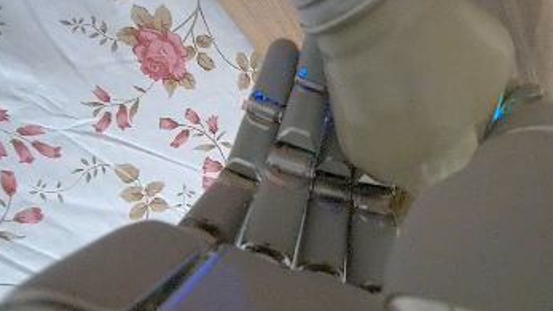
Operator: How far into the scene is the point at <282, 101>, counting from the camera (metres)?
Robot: 0.115 m.
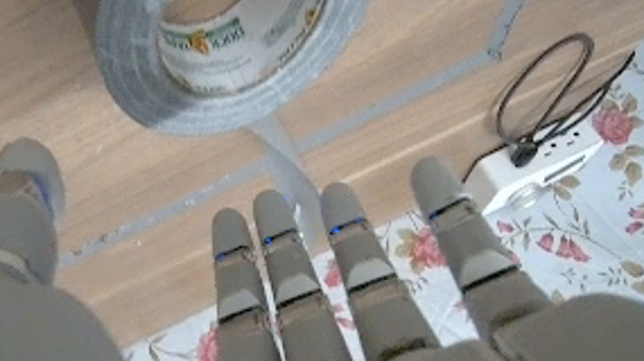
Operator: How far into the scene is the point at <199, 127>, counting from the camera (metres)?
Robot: 0.257 m.
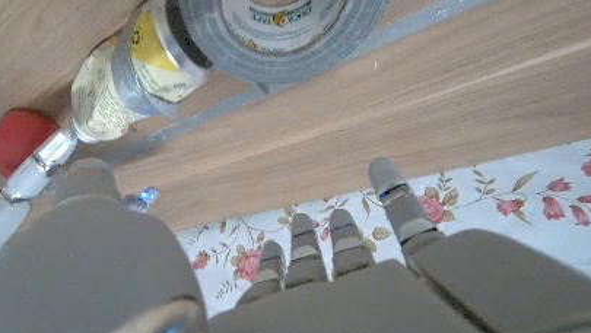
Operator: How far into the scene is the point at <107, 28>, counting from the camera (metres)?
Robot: 0.273 m.
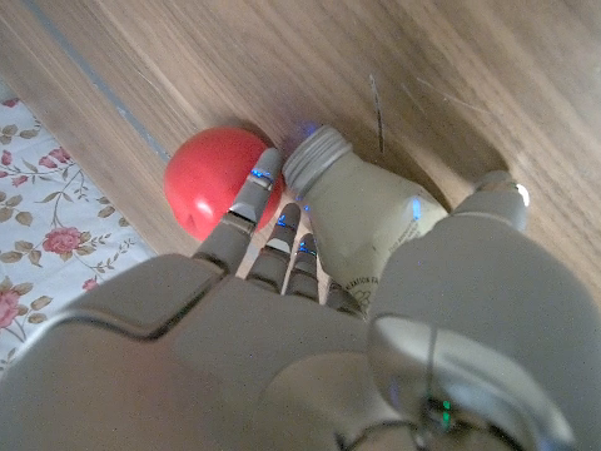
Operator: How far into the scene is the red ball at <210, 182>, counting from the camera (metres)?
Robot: 0.153 m.
